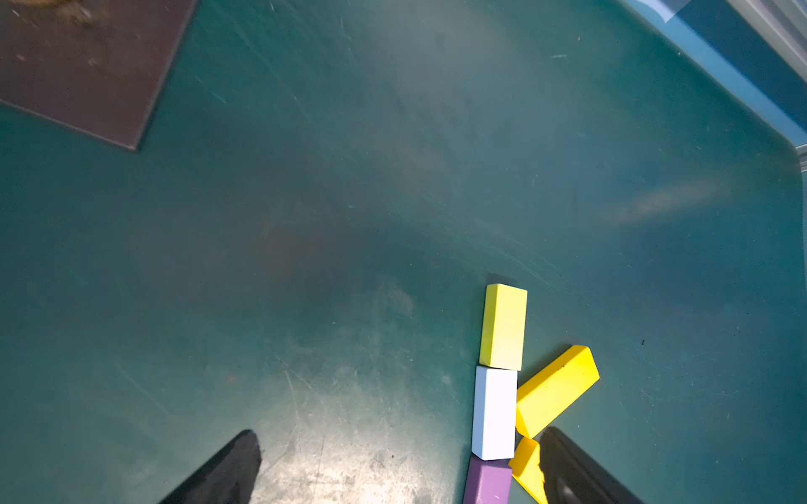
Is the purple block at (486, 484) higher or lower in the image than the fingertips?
lower
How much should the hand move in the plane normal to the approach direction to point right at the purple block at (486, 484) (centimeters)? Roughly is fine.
right: 6, then down: 13
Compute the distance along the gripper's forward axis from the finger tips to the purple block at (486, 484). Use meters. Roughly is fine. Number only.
0.05
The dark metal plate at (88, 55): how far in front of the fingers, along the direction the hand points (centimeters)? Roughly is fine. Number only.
12
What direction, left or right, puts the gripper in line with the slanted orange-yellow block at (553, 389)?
right
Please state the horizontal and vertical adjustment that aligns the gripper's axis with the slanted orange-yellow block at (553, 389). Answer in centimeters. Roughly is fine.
right: 12, then down: 10
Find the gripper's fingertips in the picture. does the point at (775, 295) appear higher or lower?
higher
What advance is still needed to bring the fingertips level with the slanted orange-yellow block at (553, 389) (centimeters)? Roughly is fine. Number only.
10
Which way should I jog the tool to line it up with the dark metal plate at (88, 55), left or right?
left
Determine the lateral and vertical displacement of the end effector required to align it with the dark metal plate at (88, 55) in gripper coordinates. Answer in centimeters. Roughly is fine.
left: 17, then up: 12
